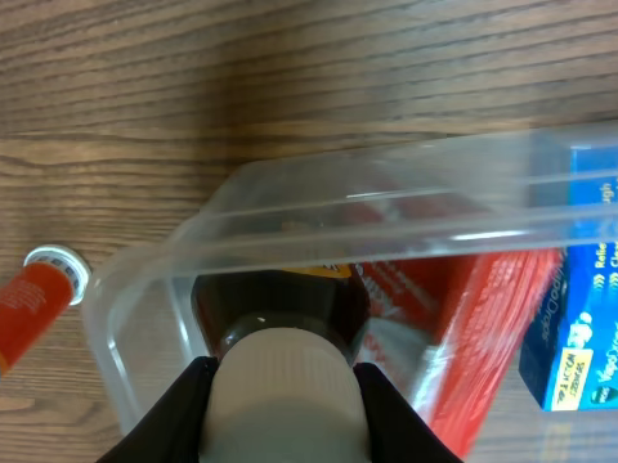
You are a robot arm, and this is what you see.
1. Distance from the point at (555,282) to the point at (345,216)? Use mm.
It comes to 81 mm.
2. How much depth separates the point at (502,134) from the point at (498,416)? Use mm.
66 mm behind.
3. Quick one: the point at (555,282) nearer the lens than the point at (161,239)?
Yes.
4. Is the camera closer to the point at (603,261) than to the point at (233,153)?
Yes.
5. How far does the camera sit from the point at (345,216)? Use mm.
I'd say 176 mm.
